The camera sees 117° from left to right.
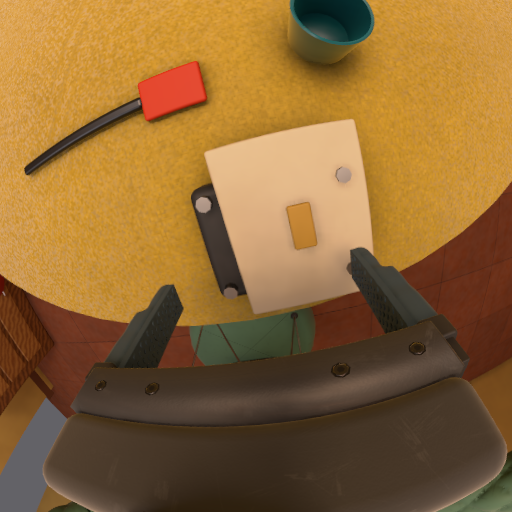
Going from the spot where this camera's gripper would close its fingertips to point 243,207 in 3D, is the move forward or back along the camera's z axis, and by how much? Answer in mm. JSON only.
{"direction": "forward", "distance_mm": 29}

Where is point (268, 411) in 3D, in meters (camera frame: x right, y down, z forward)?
(0.003, 0.034, 0.048)

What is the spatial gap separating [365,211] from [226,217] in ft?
0.348

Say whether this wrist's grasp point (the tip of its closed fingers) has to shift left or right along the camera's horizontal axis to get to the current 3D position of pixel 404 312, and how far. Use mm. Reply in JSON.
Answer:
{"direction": "right", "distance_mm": 52}

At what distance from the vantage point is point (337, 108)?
7.15 inches

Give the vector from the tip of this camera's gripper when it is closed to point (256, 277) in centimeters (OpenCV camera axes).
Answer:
(-0.3, 0.2, 5.1)

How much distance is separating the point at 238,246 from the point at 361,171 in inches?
4.31

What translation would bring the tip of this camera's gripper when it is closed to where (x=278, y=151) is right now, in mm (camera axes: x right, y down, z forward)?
(12, -88, 12)

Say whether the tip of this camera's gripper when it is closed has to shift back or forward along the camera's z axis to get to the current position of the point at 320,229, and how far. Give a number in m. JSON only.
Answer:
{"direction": "forward", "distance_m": 0.034}

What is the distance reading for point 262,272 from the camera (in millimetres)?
201

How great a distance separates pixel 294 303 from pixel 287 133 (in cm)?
13.7

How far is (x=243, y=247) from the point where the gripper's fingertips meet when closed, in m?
0.049

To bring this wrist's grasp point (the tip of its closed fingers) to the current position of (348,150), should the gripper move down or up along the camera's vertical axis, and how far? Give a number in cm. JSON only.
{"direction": "up", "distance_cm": 9.1}

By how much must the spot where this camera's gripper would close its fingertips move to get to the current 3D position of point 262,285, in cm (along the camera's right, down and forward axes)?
(0.2, 0.9, 5.4)

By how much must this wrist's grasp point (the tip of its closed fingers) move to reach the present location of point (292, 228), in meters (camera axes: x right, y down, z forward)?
(0.023, -0.036, 0.030)

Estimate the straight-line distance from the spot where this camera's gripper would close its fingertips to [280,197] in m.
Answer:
0.064

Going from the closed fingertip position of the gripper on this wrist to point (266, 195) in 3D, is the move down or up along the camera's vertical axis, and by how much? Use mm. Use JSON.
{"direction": "up", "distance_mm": 59}

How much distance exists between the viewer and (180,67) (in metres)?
0.162

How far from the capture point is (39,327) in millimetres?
1228

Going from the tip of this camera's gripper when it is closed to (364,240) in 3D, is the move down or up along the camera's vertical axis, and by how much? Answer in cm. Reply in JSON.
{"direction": "up", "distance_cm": 2.8}
